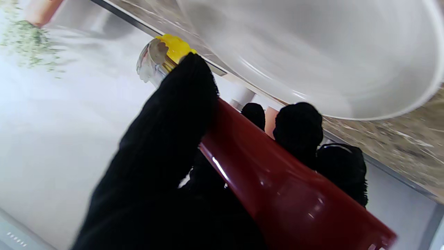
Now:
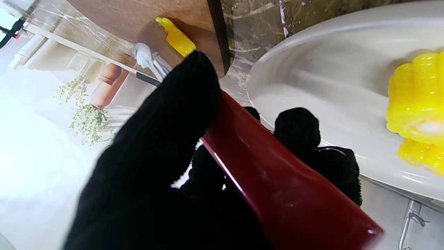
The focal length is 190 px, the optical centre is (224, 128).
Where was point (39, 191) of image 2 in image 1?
out of view
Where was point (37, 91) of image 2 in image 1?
out of view
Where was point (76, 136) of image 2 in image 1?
[10, 56]
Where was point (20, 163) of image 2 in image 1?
out of view
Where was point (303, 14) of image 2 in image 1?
out of view
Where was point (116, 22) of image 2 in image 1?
out of view
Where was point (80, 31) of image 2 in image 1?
out of view
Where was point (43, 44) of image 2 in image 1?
out of view
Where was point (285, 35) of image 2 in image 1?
out of view
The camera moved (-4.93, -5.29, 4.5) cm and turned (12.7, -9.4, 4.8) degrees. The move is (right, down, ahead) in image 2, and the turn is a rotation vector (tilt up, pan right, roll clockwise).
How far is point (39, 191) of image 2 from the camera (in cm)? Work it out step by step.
Match in image 1: out of view, so can't triangulate
Estimated depth ≈ 57.4 cm
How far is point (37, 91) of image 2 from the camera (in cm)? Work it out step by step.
Match in image 1: out of view, so can't triangulate
Estimated depth ≈ 67.7 cm
